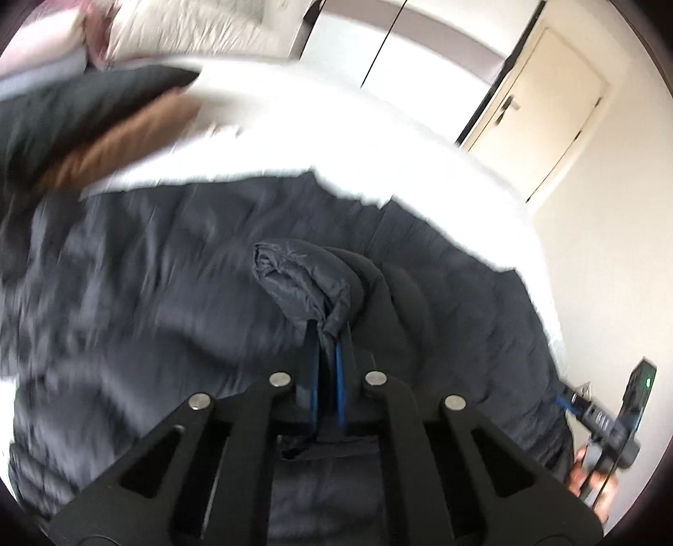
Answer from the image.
range to the spot at x=385, y=350 (metres) = 0.18
range to the spot at x=493, y=136 (metres) = 1.78
range to the spot at x=446, y=129 (metres) = 1.65
range to the spot at x=307, y=58 (metres) = 1.86
range to the spot at x=447, y=109 (metres) = 1.56
